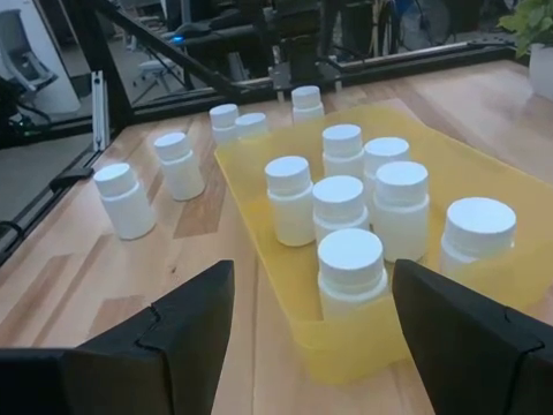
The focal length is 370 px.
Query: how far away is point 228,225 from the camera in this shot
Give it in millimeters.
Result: Its depth is about 379 millimeters.
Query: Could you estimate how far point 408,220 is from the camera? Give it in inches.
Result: About 10.4 inches from the camera.
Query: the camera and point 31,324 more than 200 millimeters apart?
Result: Yes.
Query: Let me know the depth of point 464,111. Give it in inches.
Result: Roughly 20.2 inches.
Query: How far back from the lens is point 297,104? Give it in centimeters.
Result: The camera is 47.7 centimeters from point 297,104.
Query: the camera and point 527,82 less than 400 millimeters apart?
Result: No.
